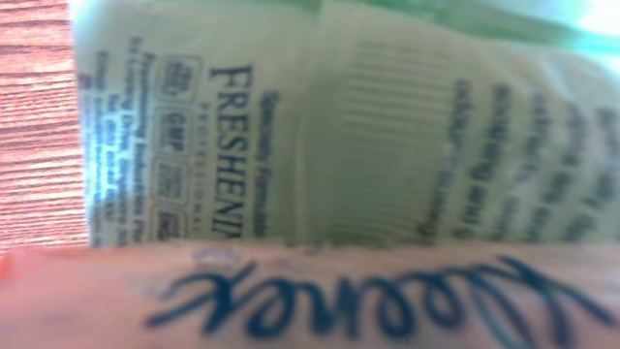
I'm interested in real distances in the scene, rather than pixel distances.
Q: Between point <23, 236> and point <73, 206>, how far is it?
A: approximately 0.032 metres
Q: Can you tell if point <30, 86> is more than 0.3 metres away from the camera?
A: no
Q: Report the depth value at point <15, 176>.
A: approximately 0.149 metres
